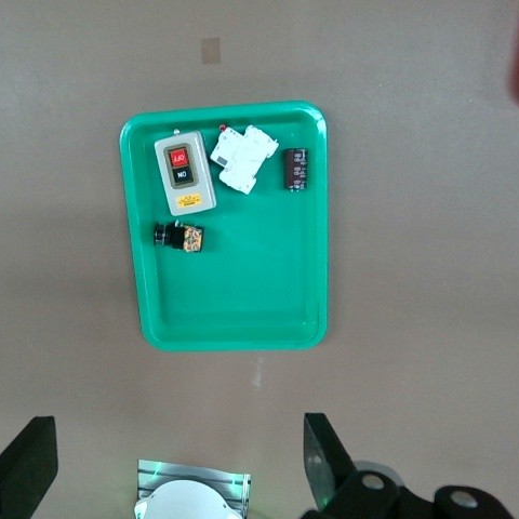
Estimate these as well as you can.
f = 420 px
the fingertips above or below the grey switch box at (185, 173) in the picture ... below
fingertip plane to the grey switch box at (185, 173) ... 14.6 inches
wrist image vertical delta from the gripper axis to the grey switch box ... up by 5.6 inches
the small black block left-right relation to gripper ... right
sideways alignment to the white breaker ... right by 2.3 inches
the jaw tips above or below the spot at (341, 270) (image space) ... below
